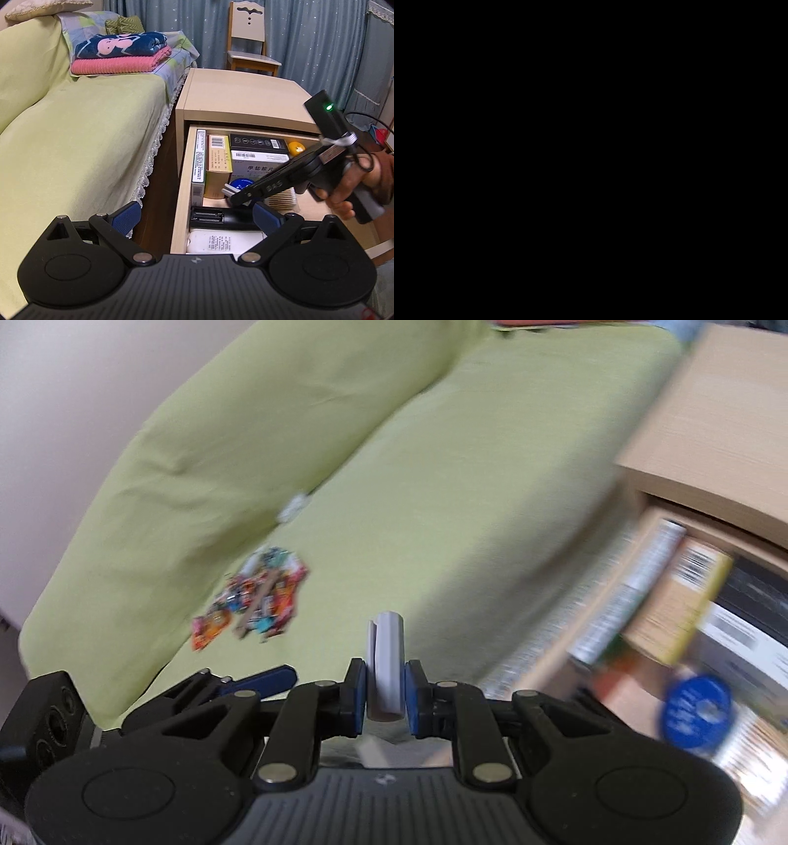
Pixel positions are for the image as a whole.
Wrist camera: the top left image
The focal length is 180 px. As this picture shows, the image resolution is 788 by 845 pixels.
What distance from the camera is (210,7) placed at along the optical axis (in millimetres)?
1336

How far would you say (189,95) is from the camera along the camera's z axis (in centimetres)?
40.3

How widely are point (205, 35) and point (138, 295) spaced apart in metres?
1.993

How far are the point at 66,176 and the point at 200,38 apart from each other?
6.057 feet

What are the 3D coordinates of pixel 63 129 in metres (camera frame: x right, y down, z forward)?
(-0.383, -0.090, 0.412)

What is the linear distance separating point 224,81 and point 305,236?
0.509 metres

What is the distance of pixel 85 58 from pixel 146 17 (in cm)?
108.0

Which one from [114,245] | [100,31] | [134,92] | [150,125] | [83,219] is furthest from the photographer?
[100,31]

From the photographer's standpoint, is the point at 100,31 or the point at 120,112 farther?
the point at 100,31

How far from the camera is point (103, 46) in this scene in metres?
0.757

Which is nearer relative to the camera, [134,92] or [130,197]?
[130,197]

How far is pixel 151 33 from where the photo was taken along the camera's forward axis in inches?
33.61

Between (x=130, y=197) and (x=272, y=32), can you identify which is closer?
(x=130, y=197)

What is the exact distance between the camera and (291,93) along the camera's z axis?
0.479 m

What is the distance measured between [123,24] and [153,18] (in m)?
0.588

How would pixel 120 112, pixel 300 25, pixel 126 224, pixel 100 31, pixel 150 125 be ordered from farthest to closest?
pixel 300 25
pixel 100 31
pixel 150 125
pixel 120 112
pixel 126 224

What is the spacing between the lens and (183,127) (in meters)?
0.376

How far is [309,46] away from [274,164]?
195.5 cm

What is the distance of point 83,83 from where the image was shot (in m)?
0.714

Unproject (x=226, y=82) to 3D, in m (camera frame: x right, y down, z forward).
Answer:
(0.076, -0.225, 0.494)

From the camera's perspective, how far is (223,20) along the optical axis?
1.441 meters

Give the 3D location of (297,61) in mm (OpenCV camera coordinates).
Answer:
(1059, -1073, 1582)

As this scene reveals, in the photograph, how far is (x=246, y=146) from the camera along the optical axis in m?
0.349
